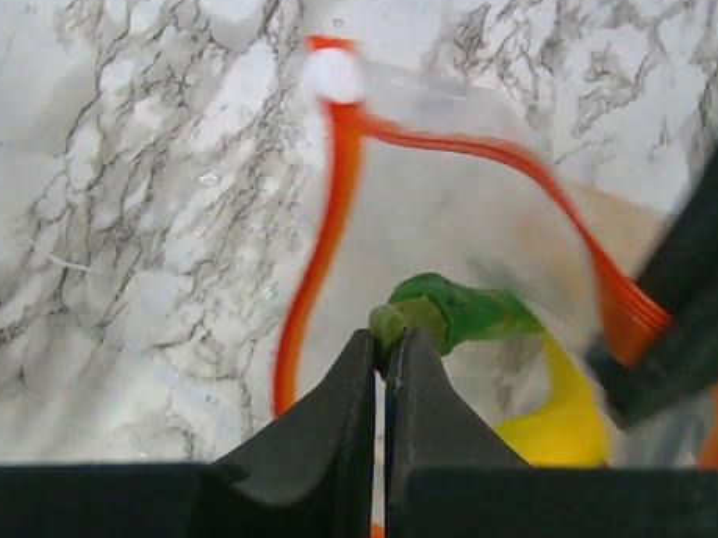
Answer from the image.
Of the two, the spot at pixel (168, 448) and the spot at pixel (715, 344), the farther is the spot at pixel (168, 448).
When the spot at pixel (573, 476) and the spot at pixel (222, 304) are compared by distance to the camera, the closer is the spot at pixel (573, 476).
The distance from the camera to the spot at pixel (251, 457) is 8.1 centimetres.
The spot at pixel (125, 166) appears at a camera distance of 35.9 centimetres.
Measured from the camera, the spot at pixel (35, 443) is 32.9 centimetres away.
